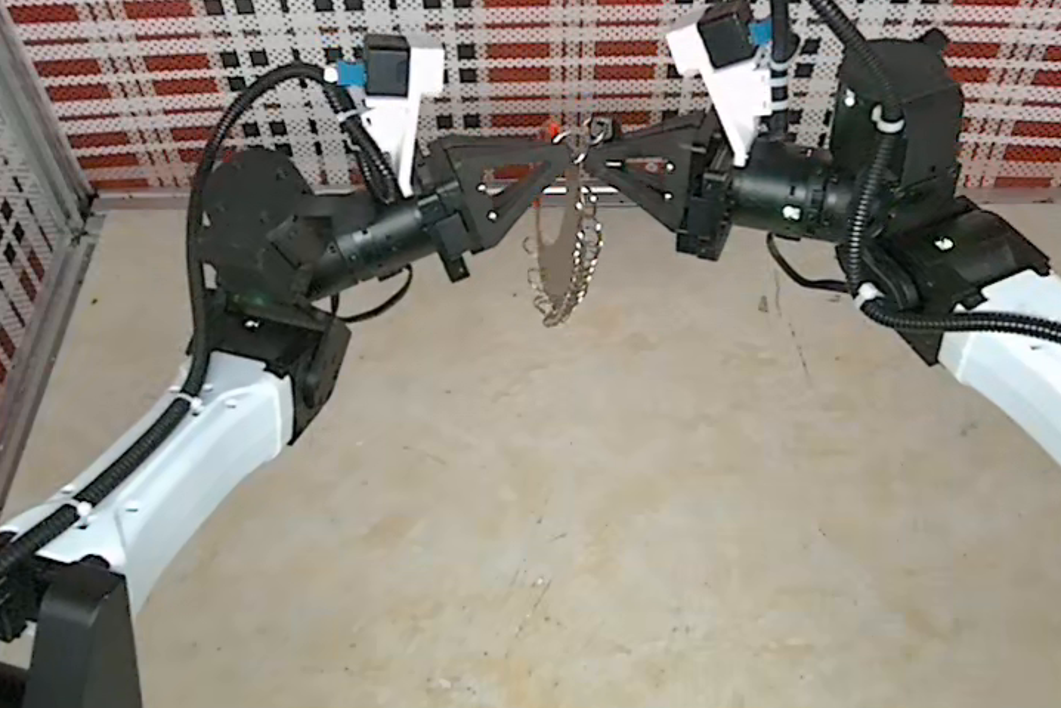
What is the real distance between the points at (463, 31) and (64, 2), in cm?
40.3
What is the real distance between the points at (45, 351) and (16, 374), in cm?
4.4
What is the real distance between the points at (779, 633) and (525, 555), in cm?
22.8
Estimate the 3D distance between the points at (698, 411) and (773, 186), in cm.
43.0
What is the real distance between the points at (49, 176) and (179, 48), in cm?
22.7
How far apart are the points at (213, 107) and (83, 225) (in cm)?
21.8
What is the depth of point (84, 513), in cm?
49.1
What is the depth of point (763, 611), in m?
0.924
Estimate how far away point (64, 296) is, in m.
1.196
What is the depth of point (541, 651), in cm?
90.8
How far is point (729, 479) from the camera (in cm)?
100.9
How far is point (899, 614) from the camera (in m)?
0.926
